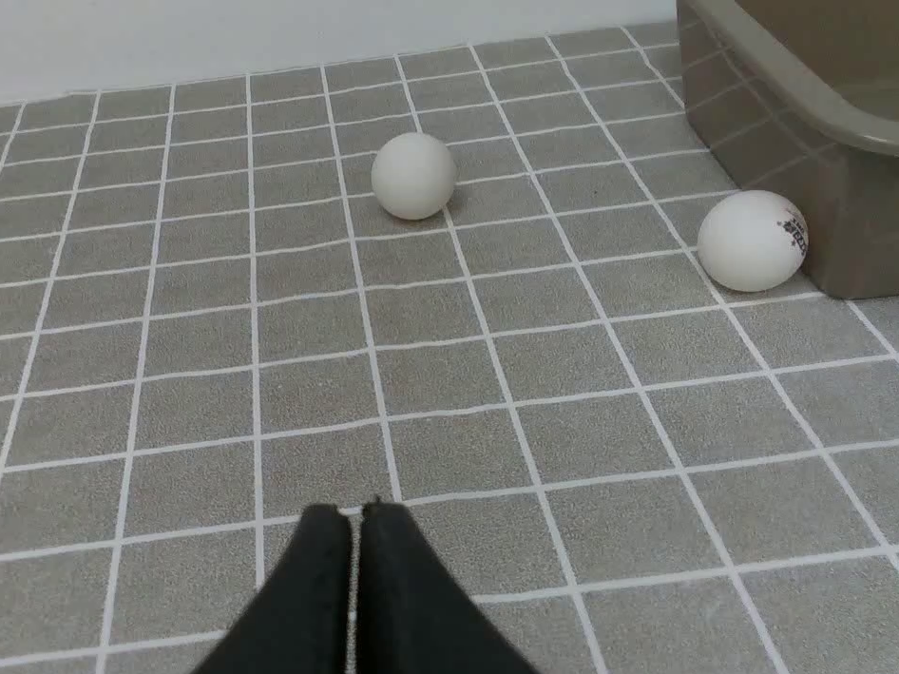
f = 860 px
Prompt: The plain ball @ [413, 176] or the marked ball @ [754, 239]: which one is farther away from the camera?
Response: The plain ball is more distant.

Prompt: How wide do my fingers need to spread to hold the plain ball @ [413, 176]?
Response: About 4.0cm, judging by the image.

